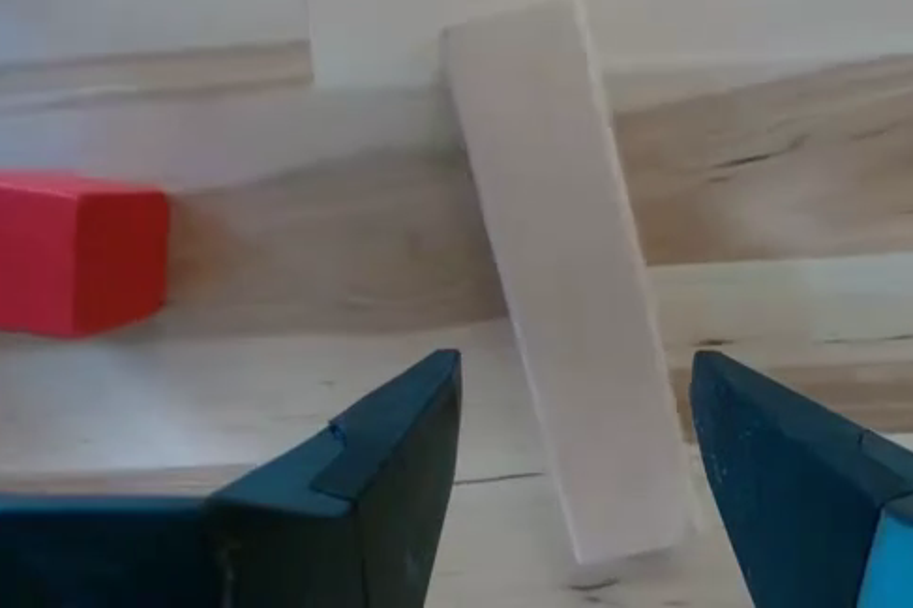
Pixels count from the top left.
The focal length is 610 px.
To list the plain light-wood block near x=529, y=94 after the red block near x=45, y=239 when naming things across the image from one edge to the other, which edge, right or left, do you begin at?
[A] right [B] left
[B] left

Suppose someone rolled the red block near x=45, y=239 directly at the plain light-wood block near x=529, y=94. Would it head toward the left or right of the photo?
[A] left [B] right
[B] right

